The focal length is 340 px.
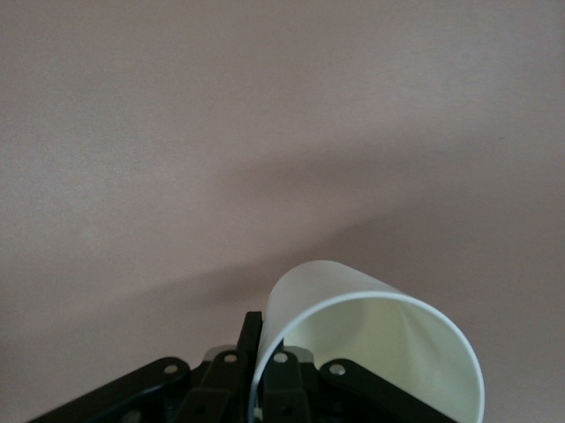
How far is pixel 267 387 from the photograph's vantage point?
0.319 ft

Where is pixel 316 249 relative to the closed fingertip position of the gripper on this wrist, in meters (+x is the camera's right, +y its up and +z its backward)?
(0.035, 0.034, -0.113)

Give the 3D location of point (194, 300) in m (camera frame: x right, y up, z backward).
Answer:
(-0.071, -0.067, -0.268)

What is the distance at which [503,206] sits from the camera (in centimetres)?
29.7

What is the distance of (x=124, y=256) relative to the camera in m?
0.257

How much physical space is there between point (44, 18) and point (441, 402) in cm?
32.8

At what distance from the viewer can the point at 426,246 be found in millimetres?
291

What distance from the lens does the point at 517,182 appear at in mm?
296

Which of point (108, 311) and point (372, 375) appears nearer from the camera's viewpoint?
point (372, 375)

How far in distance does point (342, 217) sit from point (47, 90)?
0.233m

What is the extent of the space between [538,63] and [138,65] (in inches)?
12.63

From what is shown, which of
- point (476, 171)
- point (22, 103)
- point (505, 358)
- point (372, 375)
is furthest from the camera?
point (505, 358)

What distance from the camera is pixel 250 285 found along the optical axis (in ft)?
0.895

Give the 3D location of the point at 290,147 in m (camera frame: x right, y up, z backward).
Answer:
(0.004, 0.052, -0.264)

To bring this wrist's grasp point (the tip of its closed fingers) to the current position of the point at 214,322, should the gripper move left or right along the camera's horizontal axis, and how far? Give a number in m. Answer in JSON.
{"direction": "left", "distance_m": 0.047}

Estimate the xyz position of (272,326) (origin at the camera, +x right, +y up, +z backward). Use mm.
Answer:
(-5, -44, -134)

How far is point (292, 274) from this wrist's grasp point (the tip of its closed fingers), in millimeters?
60

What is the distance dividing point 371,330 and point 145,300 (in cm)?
16.9

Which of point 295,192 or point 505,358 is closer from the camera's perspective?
point 295,192

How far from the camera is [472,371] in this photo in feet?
0.447

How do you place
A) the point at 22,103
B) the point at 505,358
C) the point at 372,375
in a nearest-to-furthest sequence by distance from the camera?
the point at 372,375, the point at 22,103, the point at 505,358

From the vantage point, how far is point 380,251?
0.285m

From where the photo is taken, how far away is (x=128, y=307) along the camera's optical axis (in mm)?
262

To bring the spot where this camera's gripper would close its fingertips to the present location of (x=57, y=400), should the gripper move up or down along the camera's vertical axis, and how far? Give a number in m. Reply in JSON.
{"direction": "down", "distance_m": 0.081}

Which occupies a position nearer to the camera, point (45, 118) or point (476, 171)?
point (45, 118)

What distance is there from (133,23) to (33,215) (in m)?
0.155

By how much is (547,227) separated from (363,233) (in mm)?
174
